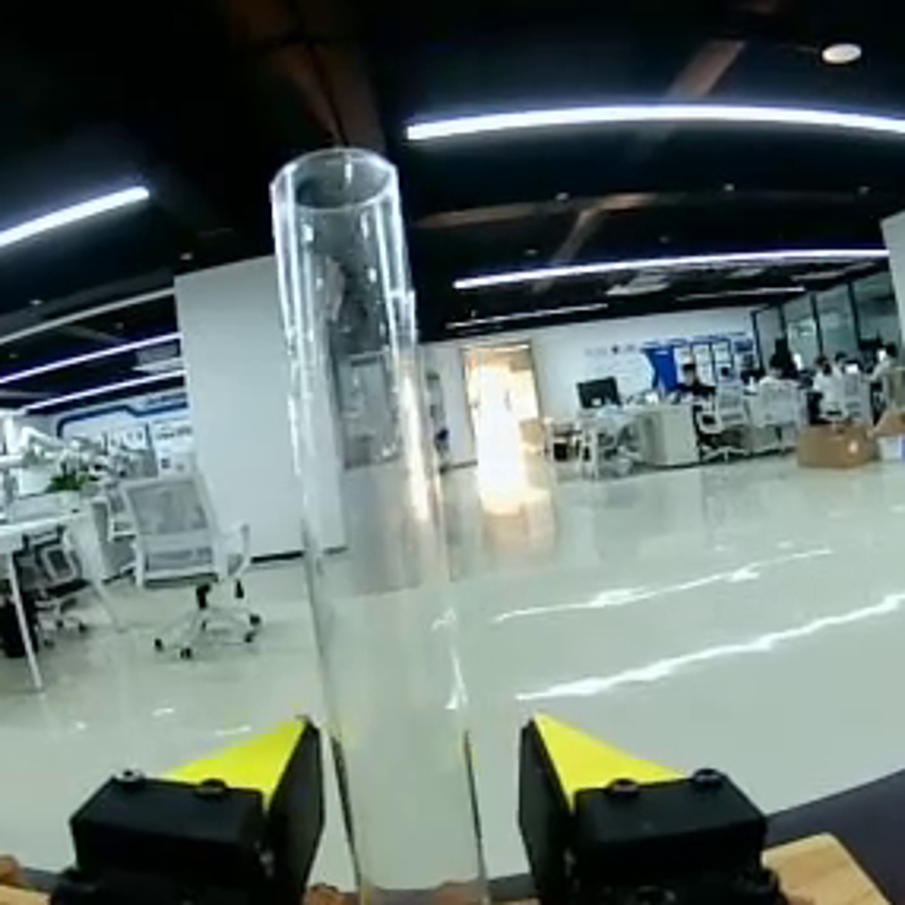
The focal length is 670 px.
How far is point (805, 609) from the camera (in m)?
2.472
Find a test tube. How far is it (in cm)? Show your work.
Pixel: (374, 552)
Edges: (312, 596), (447, 578)
Size in pixels = sqrt((447 - 312)**2 + (596 - 578)**2) = 136 px
True size ~ 2.0 cm
Distance from the camera = focal length * true size / size in pixels = 670 * 2.0 / 136 = 9.9 cm
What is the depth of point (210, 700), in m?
2.447
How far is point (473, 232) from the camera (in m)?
5.221
